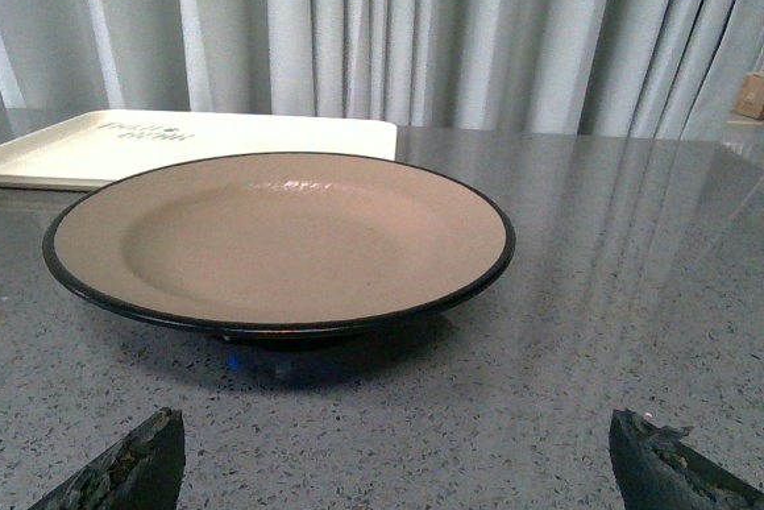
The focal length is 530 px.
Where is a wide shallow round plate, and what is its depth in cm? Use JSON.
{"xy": [265, 244], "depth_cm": 30.7}
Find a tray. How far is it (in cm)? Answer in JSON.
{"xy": [92, 149], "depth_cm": 56.4}
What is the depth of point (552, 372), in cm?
23.5
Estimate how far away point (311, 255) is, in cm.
29.8
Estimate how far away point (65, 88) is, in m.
0.75
